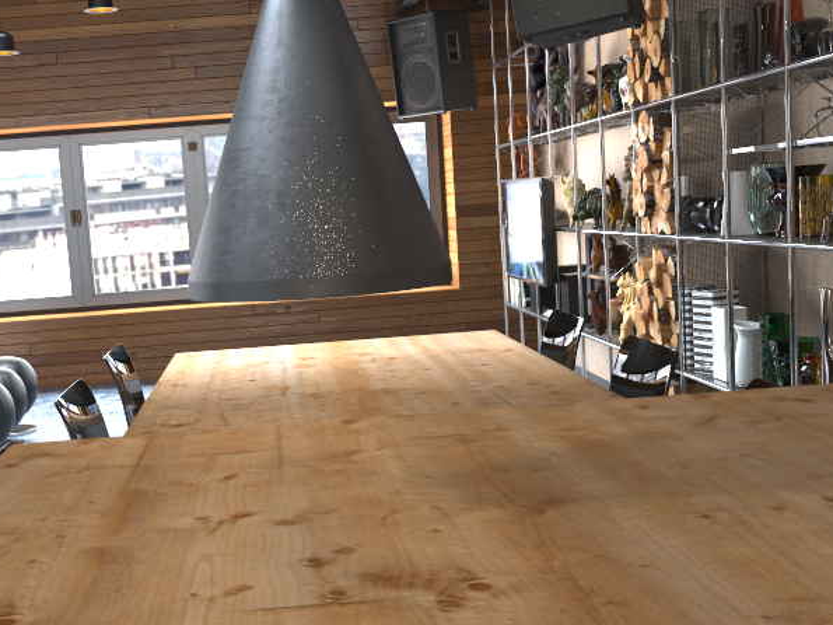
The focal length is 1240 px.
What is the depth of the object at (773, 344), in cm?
454.5
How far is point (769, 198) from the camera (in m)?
4.43
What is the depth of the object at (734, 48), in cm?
479.1
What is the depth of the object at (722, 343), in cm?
494.4
